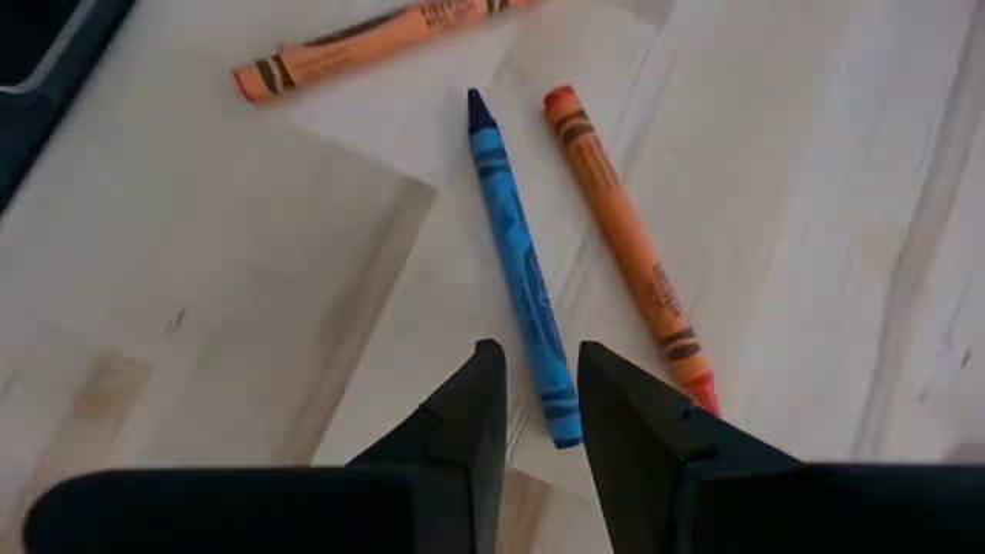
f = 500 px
Would the gripper's fingertips pass the blue crayon seen at (x=524, y=277) on a forward move of 39 millimeters? Reply YES or NO.
YES.
Which 3D move takes the blue crayon seen at (x=524, y=277) to the orange crayon seen at (x=631, y=248), stated as camera left/right, up/down and forward/back distances? (in mm)
27 millimeters to the right, 7 millimeters up and 4 millimeters forward.
